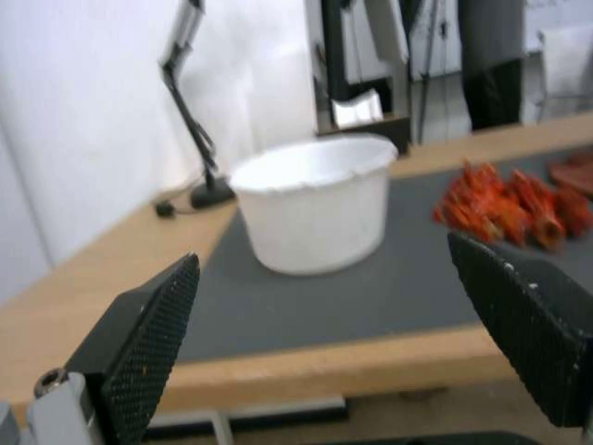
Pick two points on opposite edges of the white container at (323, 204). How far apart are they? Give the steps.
Physical size: about 18.0 cm
Edges: (245, 222), (386, 191)
Apparent size = sqrt((386 - 245)^2 + (222 - 191)^2) = 144 px
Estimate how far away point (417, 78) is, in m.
2.625
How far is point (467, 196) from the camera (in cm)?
42.4
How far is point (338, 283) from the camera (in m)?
0.328
